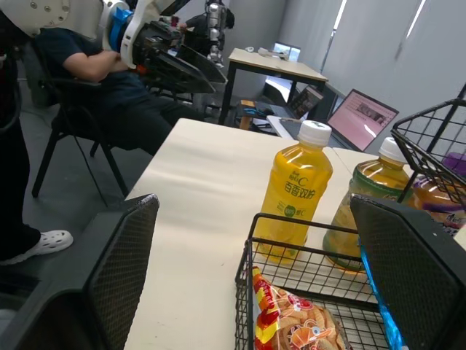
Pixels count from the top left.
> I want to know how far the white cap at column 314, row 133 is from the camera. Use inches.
11.2 inches
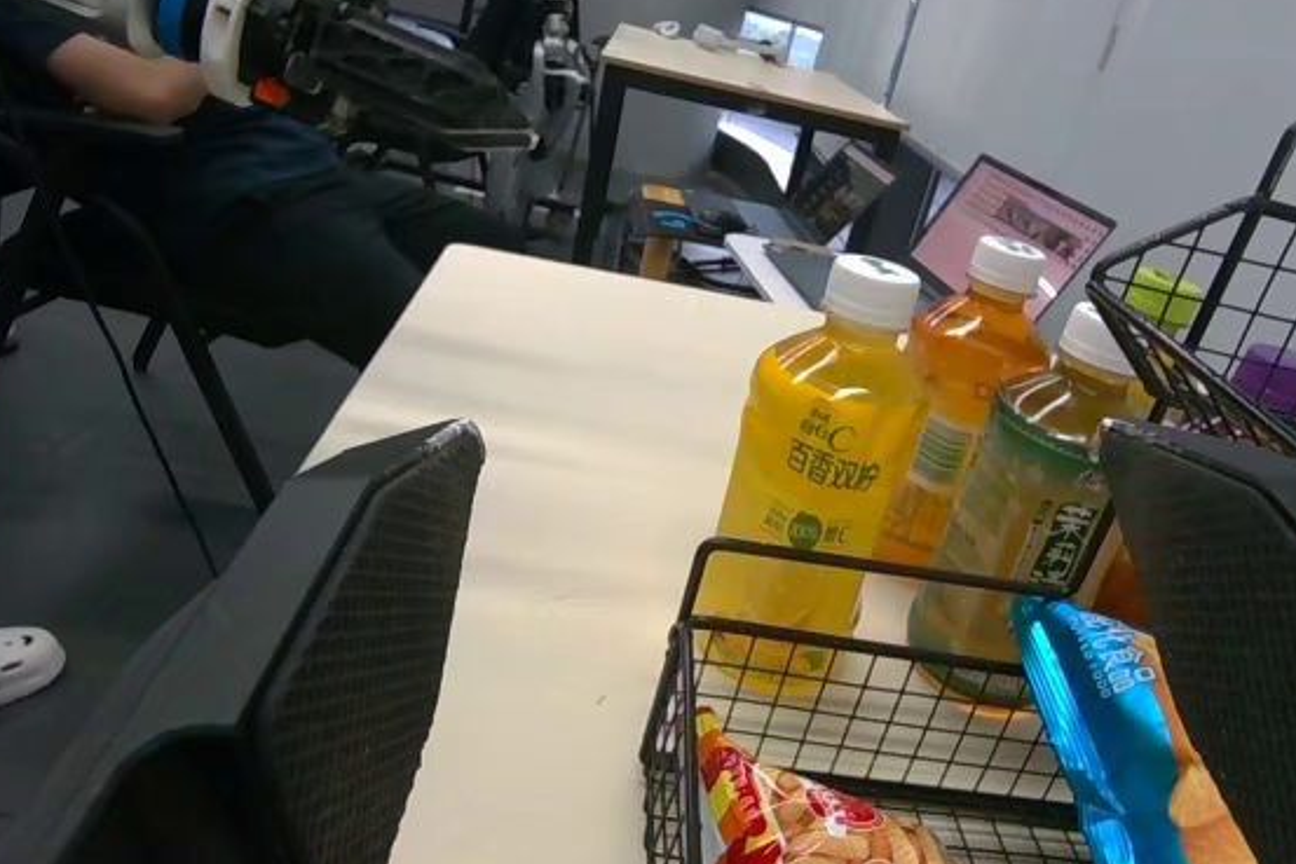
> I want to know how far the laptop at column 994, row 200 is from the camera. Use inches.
54.6 inches
